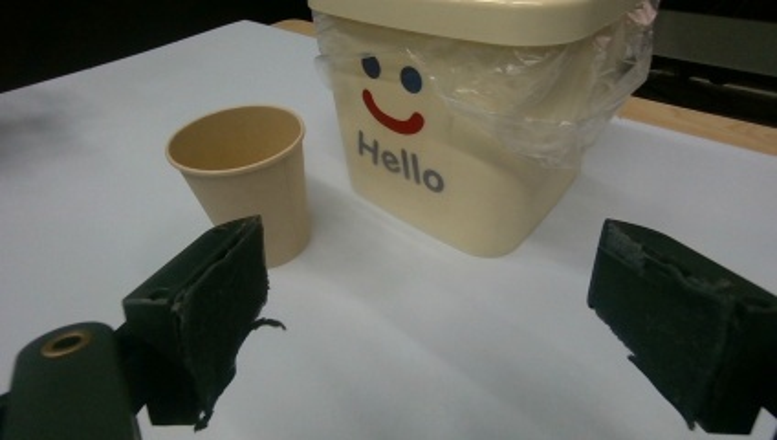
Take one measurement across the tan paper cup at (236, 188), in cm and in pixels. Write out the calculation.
Real size: about 5.9 cm
Opposite edges: (193, 191), (305, 184)
Size in pixels = sqrt((305 - 193)^2 + (191 - 184)^2) = 112 px
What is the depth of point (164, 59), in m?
0.545
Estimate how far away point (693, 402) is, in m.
0.066
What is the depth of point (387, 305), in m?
0.229
